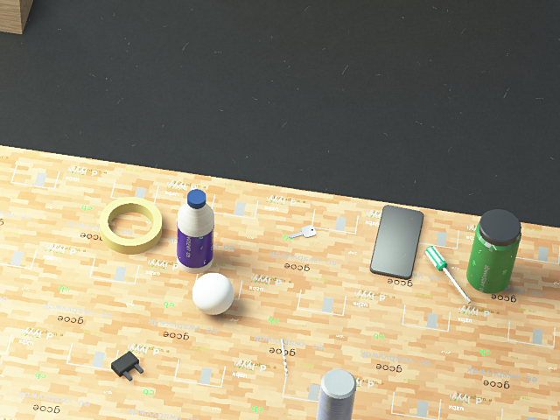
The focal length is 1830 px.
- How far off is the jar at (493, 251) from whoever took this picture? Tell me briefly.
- Relative to the camera, the jar at (493, 251) sits at a depth of 290 centimeters.
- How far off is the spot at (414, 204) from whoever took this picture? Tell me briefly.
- Relative to the camera, the spot at (414, 204) sits at a depth of 399 centimeters.
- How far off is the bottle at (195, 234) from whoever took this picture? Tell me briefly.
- Relative to the camera, the bottle at (195, 234) sits at a depth of 290 centimeters.
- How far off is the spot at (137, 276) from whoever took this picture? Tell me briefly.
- Relative to the camera, the spot at (137, 276) sits at a depth of 297 centimeters.
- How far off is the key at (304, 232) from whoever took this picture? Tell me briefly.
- Relative to the camera, the key at (304, 232) sits at a depth of 305 centimeters.
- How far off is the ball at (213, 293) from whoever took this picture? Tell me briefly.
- Relative to the camera, the ball at (213, 293) sits at a depth of 289 centimeters.
